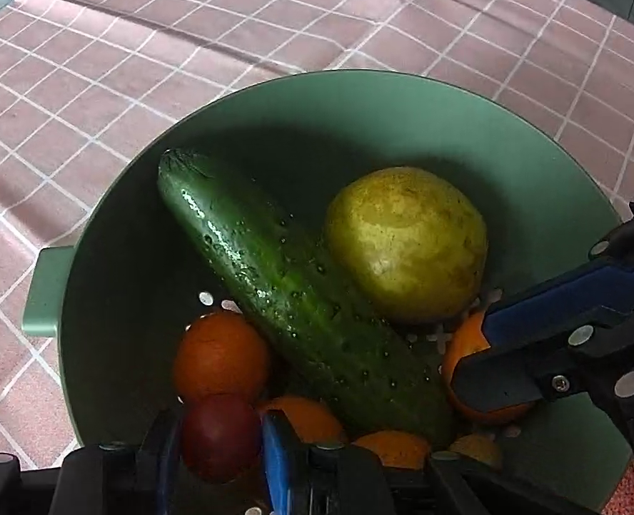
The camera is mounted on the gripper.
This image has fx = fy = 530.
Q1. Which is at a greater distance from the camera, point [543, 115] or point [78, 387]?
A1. Point [543, 115]

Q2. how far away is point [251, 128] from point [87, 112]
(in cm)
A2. 17.1 centimeters

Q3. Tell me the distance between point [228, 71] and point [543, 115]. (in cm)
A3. 20.4 centimeters

